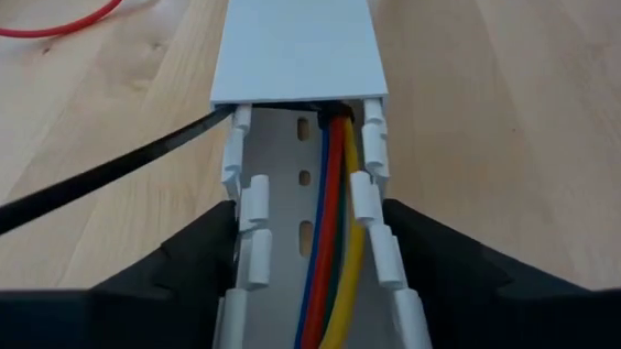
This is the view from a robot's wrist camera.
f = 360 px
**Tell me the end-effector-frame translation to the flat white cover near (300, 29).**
0.003m to the left, 0.054m up, 0.036m forward

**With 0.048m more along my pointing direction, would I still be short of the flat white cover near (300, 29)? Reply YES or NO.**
NO

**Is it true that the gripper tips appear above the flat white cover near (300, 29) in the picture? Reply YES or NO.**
NO

